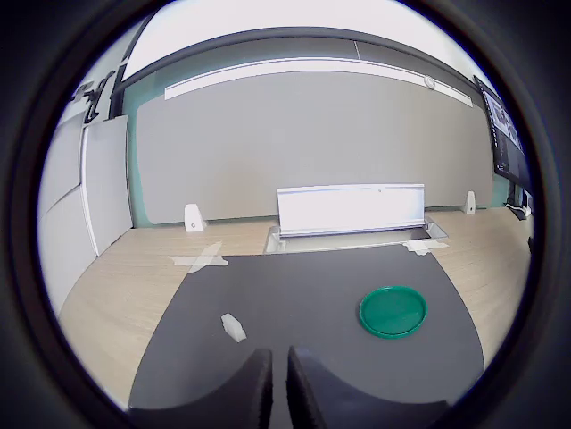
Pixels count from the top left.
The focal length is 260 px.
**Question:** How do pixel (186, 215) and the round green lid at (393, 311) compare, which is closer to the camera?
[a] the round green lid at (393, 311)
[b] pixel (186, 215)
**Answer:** a

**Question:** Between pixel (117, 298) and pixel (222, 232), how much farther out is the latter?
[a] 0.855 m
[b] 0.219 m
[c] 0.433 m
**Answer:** b

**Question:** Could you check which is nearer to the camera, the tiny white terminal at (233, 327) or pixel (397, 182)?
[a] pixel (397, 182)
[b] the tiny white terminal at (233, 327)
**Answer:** b

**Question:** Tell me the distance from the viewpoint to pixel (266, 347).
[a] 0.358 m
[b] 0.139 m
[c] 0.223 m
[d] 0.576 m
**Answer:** c

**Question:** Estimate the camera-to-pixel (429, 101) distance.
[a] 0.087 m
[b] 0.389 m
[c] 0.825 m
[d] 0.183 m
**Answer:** b

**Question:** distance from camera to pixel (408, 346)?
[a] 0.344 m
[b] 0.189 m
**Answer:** b

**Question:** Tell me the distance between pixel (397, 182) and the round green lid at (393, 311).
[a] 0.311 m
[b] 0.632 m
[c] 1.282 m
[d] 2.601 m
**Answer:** a

